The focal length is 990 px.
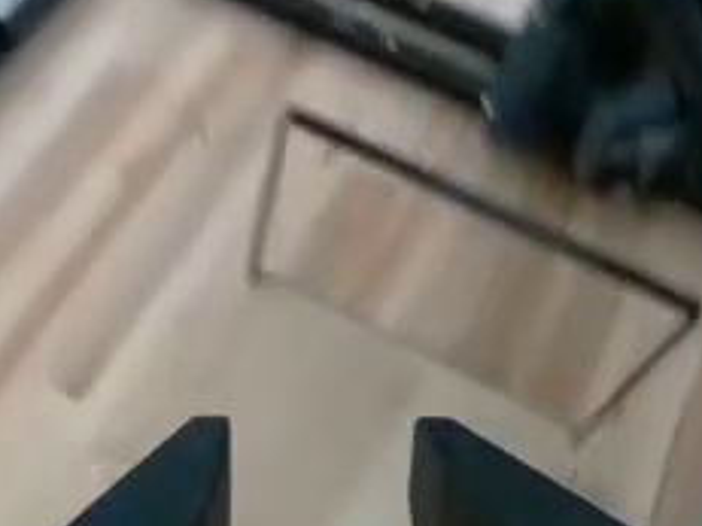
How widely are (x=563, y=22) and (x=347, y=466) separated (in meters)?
0.330

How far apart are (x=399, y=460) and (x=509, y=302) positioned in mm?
163

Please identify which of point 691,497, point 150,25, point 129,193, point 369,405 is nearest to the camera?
point 369,405

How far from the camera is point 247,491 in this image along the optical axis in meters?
0.492

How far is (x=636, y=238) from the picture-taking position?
687 mm

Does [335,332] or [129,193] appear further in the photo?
[129,193]

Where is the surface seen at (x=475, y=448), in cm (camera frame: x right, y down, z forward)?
(1.2, 1.8, 9.8)

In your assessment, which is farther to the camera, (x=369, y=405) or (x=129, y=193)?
(x=129, y=193)

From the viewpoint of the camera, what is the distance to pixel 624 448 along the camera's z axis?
598 mm

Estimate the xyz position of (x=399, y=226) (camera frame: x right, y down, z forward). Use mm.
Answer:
(30, -24, 657)

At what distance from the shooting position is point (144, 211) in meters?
0.625

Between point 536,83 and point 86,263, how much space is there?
0.322m

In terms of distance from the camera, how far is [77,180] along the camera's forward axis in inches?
24.70

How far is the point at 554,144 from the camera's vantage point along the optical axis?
705 mm

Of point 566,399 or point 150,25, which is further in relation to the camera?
point 150,25

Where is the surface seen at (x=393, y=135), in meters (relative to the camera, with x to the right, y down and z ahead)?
(0.027, -0.089, 0.698)

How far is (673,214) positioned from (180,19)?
1.234 feet

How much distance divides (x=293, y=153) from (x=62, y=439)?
0.253 meters

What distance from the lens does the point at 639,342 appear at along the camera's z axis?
642 mm

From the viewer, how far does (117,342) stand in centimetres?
57.1

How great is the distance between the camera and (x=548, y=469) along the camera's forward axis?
1.744 ft

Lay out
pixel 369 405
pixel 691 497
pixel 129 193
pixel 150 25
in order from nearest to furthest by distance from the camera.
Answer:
pixel 369 405
pixel 691 497
pixel 129 193
pixel 150 25

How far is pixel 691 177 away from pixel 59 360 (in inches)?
17.62
